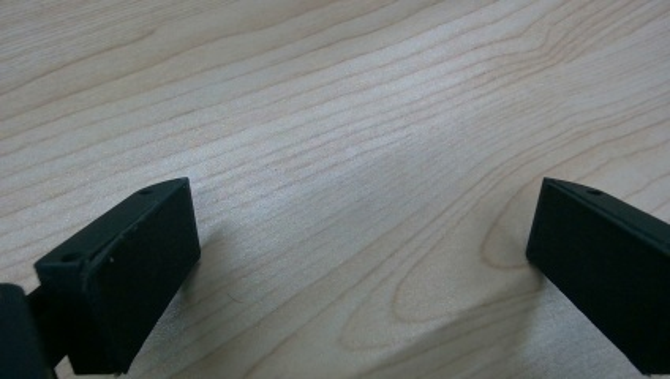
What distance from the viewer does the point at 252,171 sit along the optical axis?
0.10 m

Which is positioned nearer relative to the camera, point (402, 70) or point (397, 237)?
point (397, 237)

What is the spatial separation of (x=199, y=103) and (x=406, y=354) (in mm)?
90

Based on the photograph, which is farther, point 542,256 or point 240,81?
point 240,81

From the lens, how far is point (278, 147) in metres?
0.10

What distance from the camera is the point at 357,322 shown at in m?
0.08

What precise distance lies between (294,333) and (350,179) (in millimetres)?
42

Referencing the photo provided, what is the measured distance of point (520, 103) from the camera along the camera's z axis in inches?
4.20

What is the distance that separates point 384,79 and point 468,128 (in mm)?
30

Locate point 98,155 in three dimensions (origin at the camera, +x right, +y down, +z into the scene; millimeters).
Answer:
(-67, -10, 97)

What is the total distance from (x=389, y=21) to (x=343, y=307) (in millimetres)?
98

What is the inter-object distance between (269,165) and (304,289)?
3.6 centimetres

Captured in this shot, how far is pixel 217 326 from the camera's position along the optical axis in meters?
0.08

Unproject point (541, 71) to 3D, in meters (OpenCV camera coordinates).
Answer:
(0.068, -0.039, 0.112)

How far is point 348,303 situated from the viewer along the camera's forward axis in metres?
0.08

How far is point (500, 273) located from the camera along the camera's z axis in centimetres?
8.4

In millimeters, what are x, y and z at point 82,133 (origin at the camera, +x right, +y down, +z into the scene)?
(-74, -17, 100)

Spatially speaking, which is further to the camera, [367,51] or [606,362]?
[367,51]

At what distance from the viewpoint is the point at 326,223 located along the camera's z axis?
89 mm

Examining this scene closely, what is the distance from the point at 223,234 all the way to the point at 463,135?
7.3cm

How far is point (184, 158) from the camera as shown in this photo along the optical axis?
0.10m
